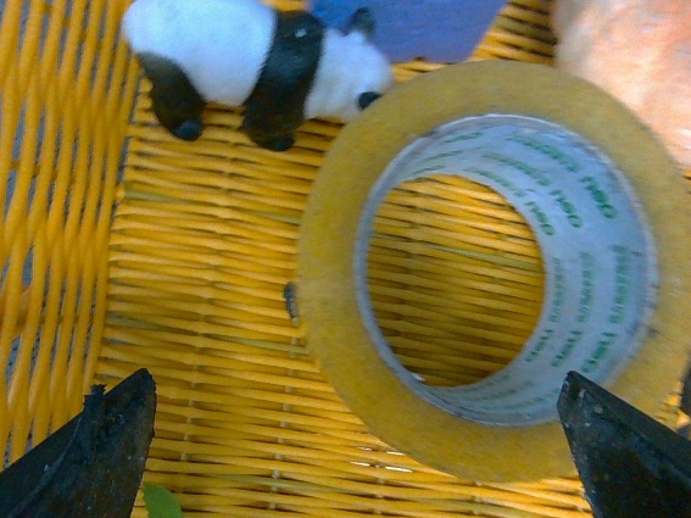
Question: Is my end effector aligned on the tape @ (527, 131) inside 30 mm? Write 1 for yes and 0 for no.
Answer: 0

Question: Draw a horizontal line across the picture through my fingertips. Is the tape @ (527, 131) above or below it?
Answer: above

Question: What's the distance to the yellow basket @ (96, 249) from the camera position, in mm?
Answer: 156

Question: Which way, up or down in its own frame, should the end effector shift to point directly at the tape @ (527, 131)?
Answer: up

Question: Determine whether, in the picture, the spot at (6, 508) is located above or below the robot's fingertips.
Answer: below

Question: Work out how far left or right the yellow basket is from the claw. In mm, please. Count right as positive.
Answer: -79

